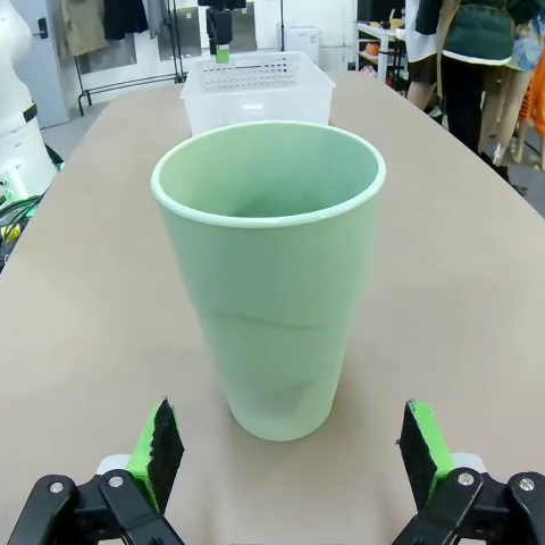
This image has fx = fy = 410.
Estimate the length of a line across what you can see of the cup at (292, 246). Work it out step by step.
True size ~ 13.6 cm
Opposite edges: (249, 122), (339, 381)
Size in pixels = sqrt((339 - 249)**2 + (381 - 122)**2) = 274 px
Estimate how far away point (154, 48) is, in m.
3.194
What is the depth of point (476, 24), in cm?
131.2
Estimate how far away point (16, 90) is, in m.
0.595
